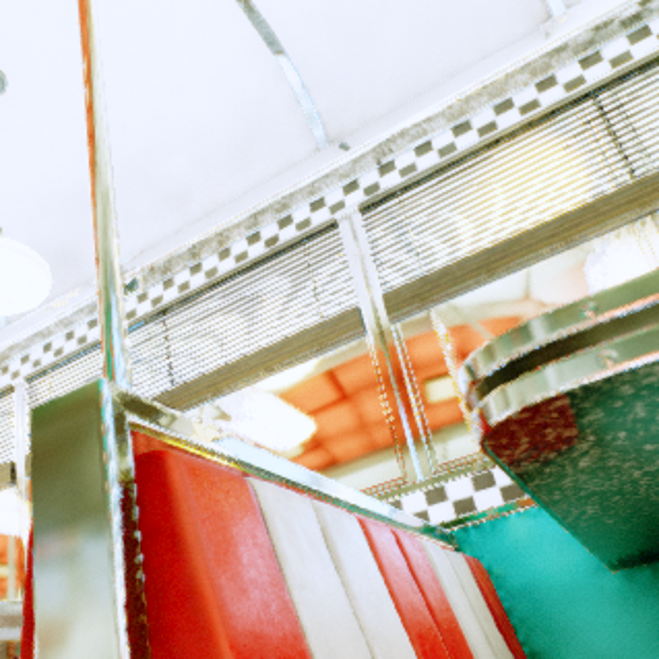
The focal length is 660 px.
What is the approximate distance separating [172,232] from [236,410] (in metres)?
0.97

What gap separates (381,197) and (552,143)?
0.67 meters

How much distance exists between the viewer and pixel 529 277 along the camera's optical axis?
249 cm

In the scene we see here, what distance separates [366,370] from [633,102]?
1.35 m

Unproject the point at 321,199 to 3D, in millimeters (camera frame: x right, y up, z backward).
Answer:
(-47, 554, -3023)

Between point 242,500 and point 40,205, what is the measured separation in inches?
113

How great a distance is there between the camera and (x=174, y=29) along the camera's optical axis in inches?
107

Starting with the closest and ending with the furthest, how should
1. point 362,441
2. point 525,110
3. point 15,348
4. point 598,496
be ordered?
point 598,496 → point 362,441 → point 525,110 → point 15,348

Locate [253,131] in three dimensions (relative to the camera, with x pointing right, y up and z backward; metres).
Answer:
(-0.35, 0.87, -3.09)

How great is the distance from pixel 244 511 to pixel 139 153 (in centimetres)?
262

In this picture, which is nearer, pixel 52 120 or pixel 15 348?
pixel 52 120

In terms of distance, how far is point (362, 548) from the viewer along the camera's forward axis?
1.21 m

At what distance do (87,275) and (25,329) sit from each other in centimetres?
46

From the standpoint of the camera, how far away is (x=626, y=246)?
2.38 meters

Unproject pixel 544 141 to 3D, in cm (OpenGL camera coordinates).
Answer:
(80, 69, -269)

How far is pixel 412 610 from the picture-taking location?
1248 millimetres

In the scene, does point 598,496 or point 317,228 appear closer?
point 598,496

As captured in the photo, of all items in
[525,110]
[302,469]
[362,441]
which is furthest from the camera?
[525,110]

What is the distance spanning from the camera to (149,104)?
2972 mm

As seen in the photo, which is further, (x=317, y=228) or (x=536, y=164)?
(x=317, y=228)

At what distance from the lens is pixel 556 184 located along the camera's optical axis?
259cm

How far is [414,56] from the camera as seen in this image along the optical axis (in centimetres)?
289

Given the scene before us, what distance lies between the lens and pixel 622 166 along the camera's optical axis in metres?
2.43
